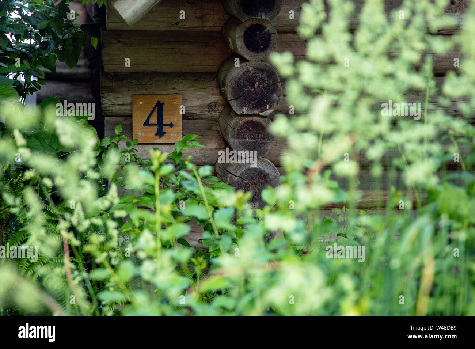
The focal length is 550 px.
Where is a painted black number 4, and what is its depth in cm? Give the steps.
Location: (158, 120)
Opposite edges: (156, 102), (160, 137)
Apparent size = √((160 − 156)² + (137 − 102)²) = 35 px
True size ≈ 12.9 cm
Distance from the camera = focal length × true size ÷ apparent size = 550 × 12.9 ÷ 35 = 202.7 cm
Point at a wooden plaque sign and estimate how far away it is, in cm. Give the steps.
Location: (156, 118)
Opposite edges: (132, 106), (181, 130)
Apparent size = √((181 − 132)² + (130 − 106)²) = 55 px
True size ≈ 19.6 cm
Distance from the camera = focal length × true size ÷ apparent size = 550 × 19.6 ÷ 55 = 196.0 cm
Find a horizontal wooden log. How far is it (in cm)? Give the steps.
Location: (219, 143)
Opposite edges: (105, 131), (458, 163)
Apparent size = √((458 − 105)² + (163 − 131)²) = 354 px
True size ≈ 130.5 cm
Distance from the camera = focal length × true size ÷ apparent size = 550 × 130.5 ÷ 354 = 202.8 cm
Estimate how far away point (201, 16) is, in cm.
193.6
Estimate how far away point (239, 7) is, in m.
1.735
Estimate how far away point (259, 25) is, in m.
1.736
